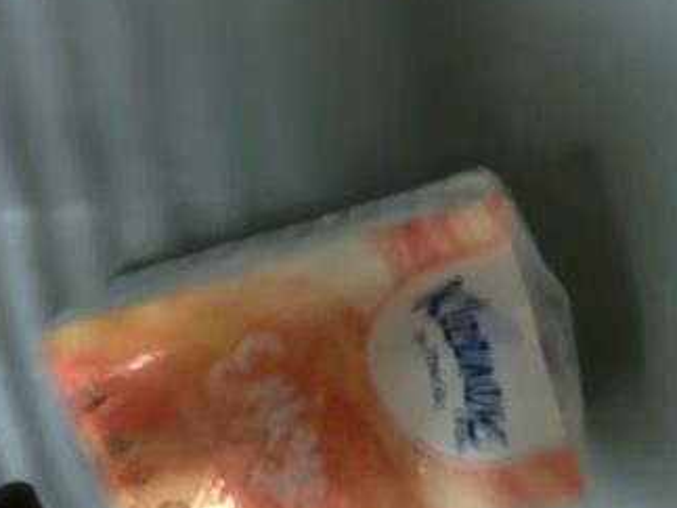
Prompt: What is the distance between the camera and the orange tissue pack @ (x=325, y=397) (meters)? Round it. Don't guess: give null if it isn't shown.
Response: Depth: 0.10 metres.

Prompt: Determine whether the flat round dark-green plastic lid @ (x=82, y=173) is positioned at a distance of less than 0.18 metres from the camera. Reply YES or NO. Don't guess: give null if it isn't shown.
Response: null

Prompt: Distance, the spot at pixel (x=340, y=496) to the spot at pixel (x=600, y=154) (meters)? Round it.
Response: Approximately 0.07 metres.

Prompt: Based on this photo, what's the distance between the spot at pixel (x=541, y=213) and the spot at pixel (x=497, y=420) (meters)? Round it.
Response: That's roughly 0.04 metres.

